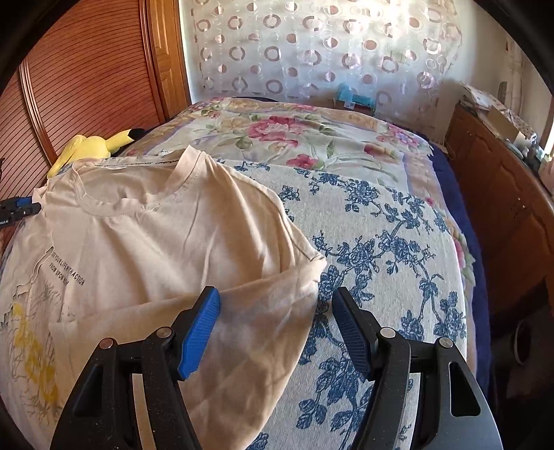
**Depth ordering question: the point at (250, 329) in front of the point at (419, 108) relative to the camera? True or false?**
True.

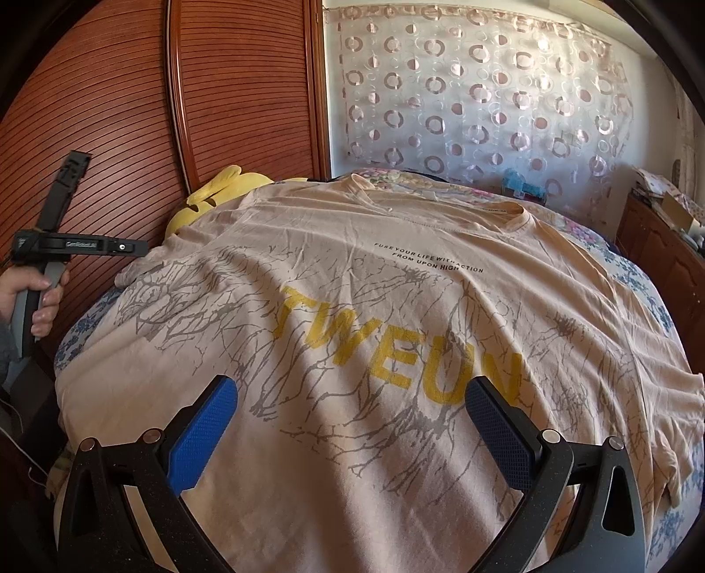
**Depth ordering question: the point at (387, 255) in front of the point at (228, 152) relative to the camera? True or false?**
True.

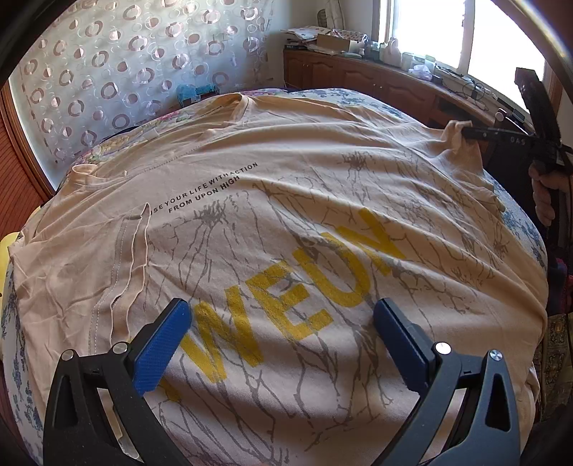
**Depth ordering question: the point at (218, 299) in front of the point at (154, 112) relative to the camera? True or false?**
True.

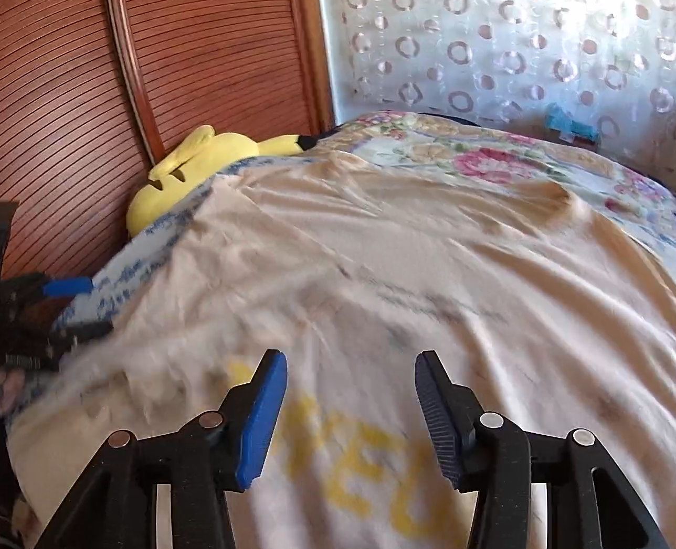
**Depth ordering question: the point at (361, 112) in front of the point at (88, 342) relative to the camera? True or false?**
False.

